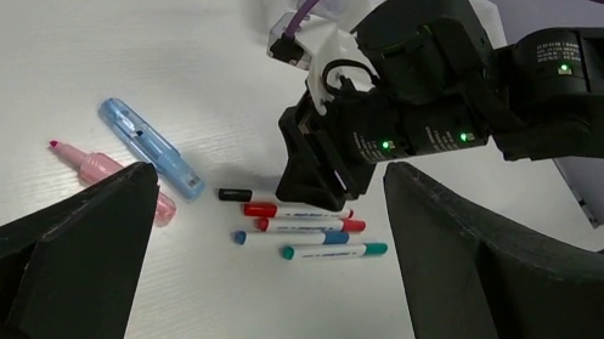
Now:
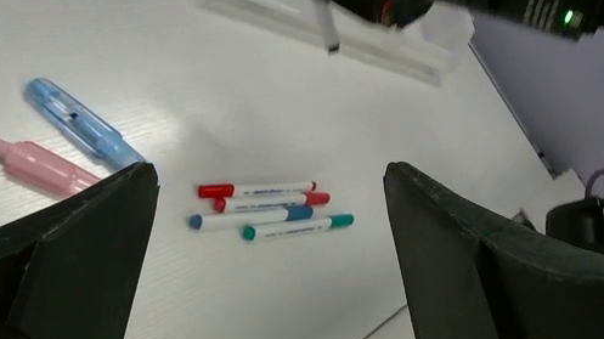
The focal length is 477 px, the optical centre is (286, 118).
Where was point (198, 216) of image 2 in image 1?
[243, 233]
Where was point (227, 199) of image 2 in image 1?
[270, 219]
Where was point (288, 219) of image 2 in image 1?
[325, 242]
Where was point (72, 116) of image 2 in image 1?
[138, 133]
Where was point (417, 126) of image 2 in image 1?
[454, 165]
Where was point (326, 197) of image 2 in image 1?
[362, 225]
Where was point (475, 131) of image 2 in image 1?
[514, 174]
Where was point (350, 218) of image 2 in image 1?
[384, 247]
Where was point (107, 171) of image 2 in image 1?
[165, 185]
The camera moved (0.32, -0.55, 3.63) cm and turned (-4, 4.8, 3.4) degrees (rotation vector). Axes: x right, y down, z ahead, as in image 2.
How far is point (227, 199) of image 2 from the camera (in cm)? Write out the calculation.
Same point in image 1: (270, 219)
Lens distortion: small
With the camera's turn undone = (270, 219) rotated by (4, -4.8, -3.4) degrees = (235, 187)
Disparity in y = 187 − 199 = -12 px
Pixels from centre = 187 − 118 = 69 px
Depth = (focal length × move down − pixels from centre × move ahead) ÷ disparity = (477 × (-0.55) − 69 × 3.63) ÷ (-12) = (-262.35 − 250.47) ÷ (-12) = -512.82 ÷ (-12) = 42.7 cm
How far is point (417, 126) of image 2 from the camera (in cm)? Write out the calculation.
Same point in image 1: (454, 165)
Lens distortion: small
With the camera's turn undone = (454, 165) rotated by (4, -4.8, -3.4) degrees = (411, 122)
Disparity in x = 411 − 417 = -6 px, too small to triangulate
Depth by eye ≈ 61.1 cm
